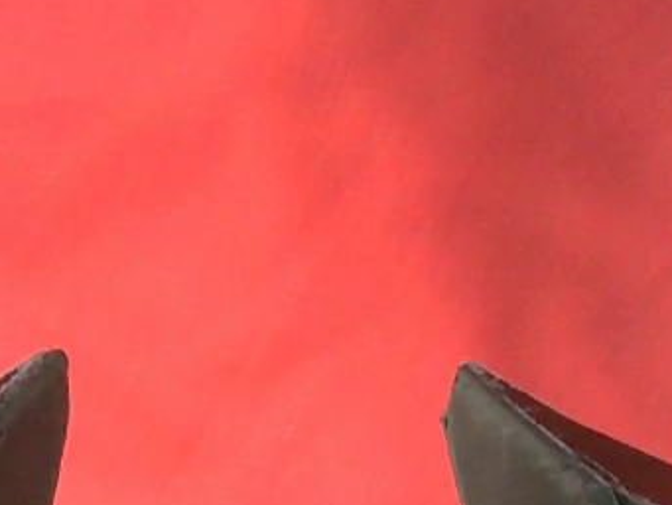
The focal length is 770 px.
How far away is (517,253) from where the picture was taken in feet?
0.888

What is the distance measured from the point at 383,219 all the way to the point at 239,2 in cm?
9.3

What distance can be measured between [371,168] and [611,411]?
4.64 inches

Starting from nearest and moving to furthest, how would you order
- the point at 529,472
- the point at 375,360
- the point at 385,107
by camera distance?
the point at 529,472 → the point at 385,107 → the point at 375,360

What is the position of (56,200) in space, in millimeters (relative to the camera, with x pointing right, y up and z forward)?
(-118, 22, 316)

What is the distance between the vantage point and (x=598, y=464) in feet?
0.308

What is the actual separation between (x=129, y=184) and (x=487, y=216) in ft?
0.458

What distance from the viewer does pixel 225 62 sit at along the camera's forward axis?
28.3cm

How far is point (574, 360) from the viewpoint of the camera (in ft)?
0.898

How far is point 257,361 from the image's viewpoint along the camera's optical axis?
30.8 cm

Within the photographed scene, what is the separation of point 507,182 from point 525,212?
0.012 m

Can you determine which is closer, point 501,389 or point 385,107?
point 501,389

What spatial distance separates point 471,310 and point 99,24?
0.177 meters

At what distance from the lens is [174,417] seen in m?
0.326

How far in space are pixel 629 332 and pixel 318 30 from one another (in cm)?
14.7

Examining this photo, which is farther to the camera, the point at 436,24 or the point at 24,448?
the point at 436,24

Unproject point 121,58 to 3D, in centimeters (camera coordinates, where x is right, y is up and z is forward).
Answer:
(-8.3, 7.5, 29.3)

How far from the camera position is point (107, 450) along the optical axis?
341mm

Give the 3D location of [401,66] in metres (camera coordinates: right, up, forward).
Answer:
(0.021, 0.063, 0.266)

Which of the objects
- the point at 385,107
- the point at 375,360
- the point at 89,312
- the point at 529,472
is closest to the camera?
the point at 529,472

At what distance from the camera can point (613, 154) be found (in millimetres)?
255

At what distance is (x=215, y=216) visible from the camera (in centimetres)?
29.8

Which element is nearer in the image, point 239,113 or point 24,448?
point 24,448
